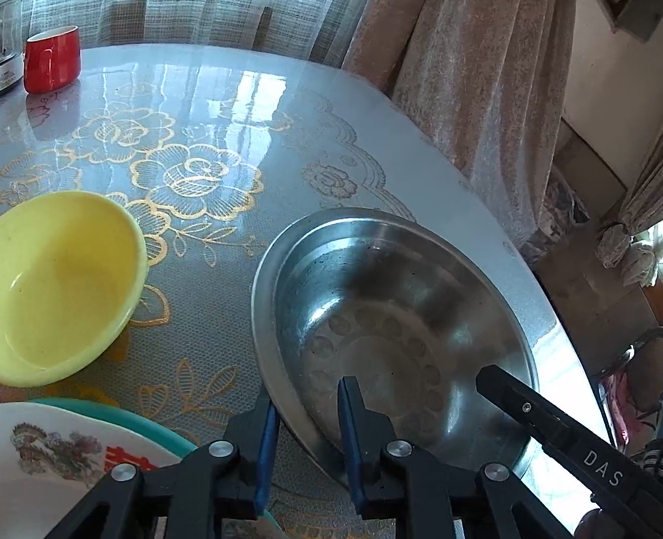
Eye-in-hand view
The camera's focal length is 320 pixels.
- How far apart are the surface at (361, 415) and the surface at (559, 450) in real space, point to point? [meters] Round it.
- About 0.09 meters.
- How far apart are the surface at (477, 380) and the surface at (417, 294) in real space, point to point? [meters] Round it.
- About 0.07 meters.
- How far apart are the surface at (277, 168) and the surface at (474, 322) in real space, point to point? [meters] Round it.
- About 0.22 meters.
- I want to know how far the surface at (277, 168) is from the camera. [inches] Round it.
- About 12 inches.
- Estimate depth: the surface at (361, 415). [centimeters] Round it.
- About 9 centimeters.
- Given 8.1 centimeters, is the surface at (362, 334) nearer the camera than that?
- No.
